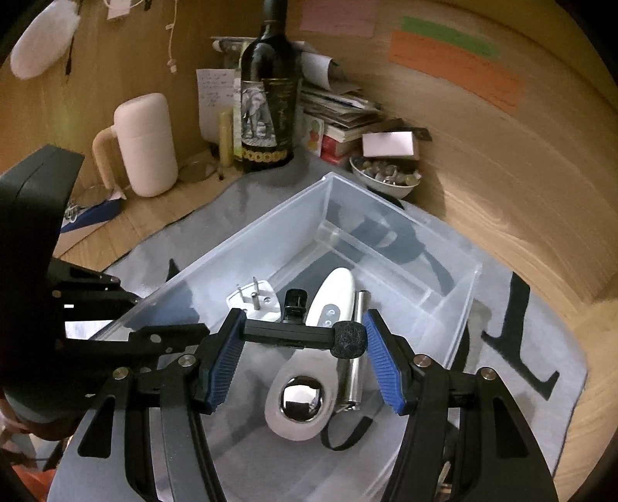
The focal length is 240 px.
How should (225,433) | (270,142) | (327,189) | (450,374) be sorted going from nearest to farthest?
(450,374), (225,433), (327,189), (270,142)

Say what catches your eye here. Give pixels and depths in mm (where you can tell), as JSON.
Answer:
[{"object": "black clip microphone", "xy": [304, 334], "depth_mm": 104}, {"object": "wooden table", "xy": [521, 185]}, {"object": "wine bottle", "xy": [270, 104], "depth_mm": 233}]

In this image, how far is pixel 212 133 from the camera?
37.5 cm

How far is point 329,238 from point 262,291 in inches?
4.24

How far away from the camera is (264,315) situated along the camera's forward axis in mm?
167

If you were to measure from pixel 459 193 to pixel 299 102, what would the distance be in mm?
274

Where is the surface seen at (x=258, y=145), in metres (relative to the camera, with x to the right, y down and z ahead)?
(-0.056, -0.141, 0.274)

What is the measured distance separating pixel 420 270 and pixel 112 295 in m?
0.249

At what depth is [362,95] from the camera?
31.2 centimetres

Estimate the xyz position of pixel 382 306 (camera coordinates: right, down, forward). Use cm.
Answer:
(7.5, 4.6, 21.4)

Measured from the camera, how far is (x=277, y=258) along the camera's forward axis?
0.220m

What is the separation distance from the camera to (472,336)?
0.643 feet

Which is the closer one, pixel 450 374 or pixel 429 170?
pixel 450 374

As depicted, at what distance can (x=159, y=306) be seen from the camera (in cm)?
12.6

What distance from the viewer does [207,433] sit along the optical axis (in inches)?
5.08

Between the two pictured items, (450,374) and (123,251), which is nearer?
(450,374)

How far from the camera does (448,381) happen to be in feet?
0.195

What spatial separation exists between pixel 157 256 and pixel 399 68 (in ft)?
1.370
